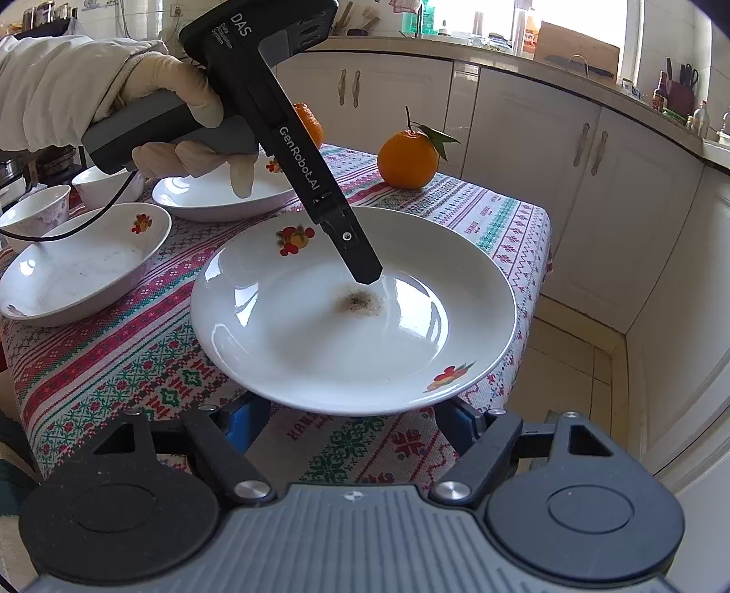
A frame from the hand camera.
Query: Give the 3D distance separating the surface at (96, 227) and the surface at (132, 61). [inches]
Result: My estimate is 7.3 inches.
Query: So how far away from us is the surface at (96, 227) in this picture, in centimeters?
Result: It's roughly 26.4 centimeters from the lens.
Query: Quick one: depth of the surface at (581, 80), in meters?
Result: The depth is 0.579 meters.
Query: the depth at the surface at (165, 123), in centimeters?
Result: The surface at (165, 123) sits about 15.8 centimeters away.
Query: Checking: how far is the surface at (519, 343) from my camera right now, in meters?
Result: Looks like 0.223 meters.
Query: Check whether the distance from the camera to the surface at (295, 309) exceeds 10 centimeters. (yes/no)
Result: yes
